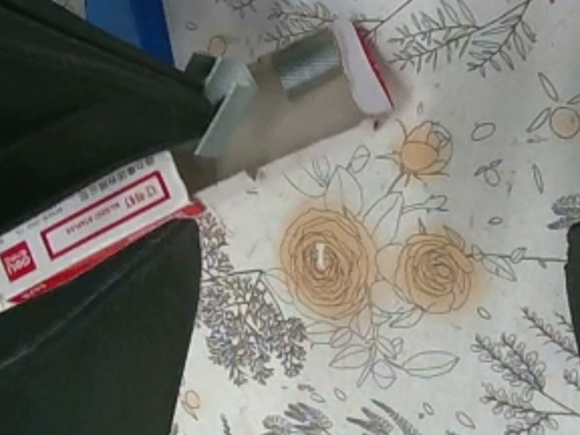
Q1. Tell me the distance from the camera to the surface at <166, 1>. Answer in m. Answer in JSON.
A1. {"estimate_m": 0.301}

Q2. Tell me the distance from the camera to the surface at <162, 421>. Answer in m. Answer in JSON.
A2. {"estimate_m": 0.133}

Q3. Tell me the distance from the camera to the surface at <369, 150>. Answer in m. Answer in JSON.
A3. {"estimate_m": 0.258}

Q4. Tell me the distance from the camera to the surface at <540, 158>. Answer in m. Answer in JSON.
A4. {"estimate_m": 0.224}

